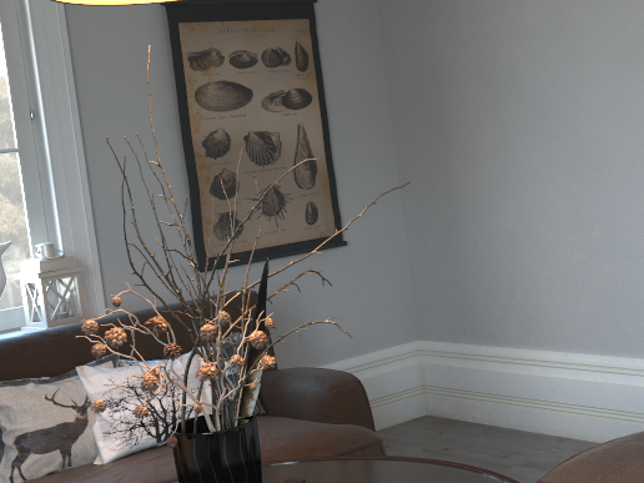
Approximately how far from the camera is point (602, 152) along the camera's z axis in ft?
14.1

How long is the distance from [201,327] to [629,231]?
2454 millimetres

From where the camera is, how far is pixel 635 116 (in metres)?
4.14

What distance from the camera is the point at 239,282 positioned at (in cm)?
478

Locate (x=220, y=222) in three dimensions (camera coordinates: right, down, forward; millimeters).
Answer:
(-430, -80, 4695)

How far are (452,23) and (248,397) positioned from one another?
9.61ft

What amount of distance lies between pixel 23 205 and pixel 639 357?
245 centimetres

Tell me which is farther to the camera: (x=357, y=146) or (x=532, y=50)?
(x=357, y=146)

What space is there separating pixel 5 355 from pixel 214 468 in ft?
5.14

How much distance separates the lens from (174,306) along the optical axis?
3.97 meters

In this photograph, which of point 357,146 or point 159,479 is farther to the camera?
point 357,146

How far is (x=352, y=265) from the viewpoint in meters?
5.14

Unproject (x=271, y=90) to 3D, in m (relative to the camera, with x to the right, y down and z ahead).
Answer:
(-0.22, -0.66, 4.84)

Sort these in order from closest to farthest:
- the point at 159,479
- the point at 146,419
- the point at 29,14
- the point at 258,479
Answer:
the point at 258,479
the point at 159,479
the point at 146,419
the point at 29,14

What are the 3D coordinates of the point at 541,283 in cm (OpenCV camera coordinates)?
(92, 18, 466)

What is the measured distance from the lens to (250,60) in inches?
188

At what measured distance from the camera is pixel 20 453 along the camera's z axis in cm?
334

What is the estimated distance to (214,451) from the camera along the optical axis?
2.22 m

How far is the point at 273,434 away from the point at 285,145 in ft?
5.72

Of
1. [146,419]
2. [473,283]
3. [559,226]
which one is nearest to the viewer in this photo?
[146,419]

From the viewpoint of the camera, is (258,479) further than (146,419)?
No

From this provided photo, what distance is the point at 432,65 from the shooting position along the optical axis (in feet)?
16.4

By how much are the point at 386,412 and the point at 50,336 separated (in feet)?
6.50
